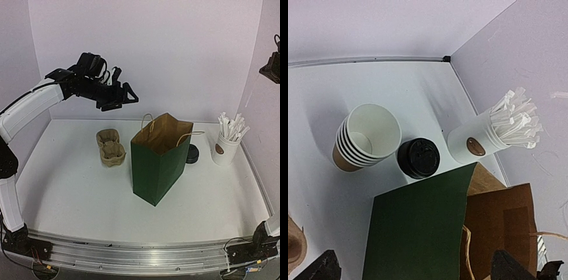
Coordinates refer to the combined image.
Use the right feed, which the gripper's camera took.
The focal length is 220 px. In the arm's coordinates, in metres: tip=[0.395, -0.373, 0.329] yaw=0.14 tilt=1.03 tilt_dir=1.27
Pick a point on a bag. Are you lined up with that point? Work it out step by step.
Bag: at (413, 244)
Going straight down, the gripper lands at: (312, 244)
Gap right in the image ≈ 0.087 m
Gap up in the image ≈ 0.011 m
Image right, in the arm's axes = (cos(yaw), sin(yaw)) = (cos(0.14), sin(0.14)) = (0.990, 0.140)
Image up, in the arm's axes = (-sin(yaw), cos(yaw)) = (-0.140, 0.990)
Move = gap right × image right + gap up × image up = 0.087 × (0.990, 0.140) + 0.011 × (-0.140, 0.990) = (0.085, 0.023) m
Target = tip + move = (0.395, -0.373) + (0.085, 0.023) = (0.480, -0.350) m
Distance to move = √(0.085² + 0.023²) = 0.088 m
Lined up (within 0.02 m)? 0.088 ≥ 0.02, so no
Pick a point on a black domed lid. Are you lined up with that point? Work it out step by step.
Black domed lid: at (418, 158)
Going straight down, the gripper lands at: (312, 244)
Gap right in the image ≈ 0.189 m
Gap up in the image ≈ 0.195 m
Image right, in the arm's axes = (cos(yaw), sin(yaw)) = (cos(0.14), sin(0.14)) = (0.990, 0.140)
Image up, in the arm's axes = (-sin(yaw), cos(yaw)) = (-0.140, 0.990)
Move = gap right × image right + gap up × image up = 0.189 × (0.990, 0.140) + 0.195 × (-0.140, 0.990) = (0.160, 0.220) m
Target = tip + move = (0.395, -0.373) + (0.160, 0.220) = (0.555, -0.153) m
Distance to move = √(0.160² + 0.220²) = 0.272 m
Lined up (within 0.02 m)? 0.272 ≥ 0.02, so no
